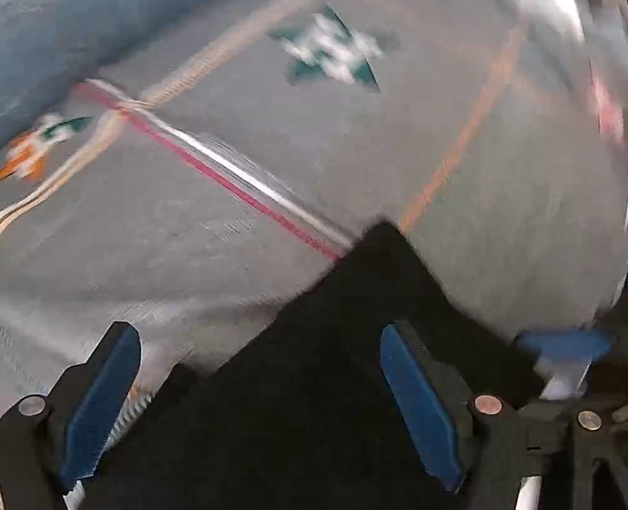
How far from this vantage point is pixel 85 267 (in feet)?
0.692

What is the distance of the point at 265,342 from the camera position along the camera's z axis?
7.81 inches

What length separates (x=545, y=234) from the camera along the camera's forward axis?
245 mm

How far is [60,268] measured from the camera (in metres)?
0.210

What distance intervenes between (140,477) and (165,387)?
53 mm

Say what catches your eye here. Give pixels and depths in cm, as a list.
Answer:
- pants (311, 441): 17.4 cm

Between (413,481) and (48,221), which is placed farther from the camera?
(48,221)

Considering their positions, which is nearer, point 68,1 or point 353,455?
point 353,455

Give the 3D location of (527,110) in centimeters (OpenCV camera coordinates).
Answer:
(18.7, -11.7, 27.9)

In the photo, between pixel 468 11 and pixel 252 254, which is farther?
pixel 468 11

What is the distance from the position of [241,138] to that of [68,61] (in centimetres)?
20.7

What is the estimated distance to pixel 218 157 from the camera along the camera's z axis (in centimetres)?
24.2

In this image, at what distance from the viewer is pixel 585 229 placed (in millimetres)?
251

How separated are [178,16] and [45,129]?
0.610 ft

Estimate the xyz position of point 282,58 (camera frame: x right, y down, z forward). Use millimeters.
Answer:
(-22, -157, 281)

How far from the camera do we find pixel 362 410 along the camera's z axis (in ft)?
0.594

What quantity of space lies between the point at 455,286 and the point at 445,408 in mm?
157

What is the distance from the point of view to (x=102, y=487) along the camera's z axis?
157 millimetres
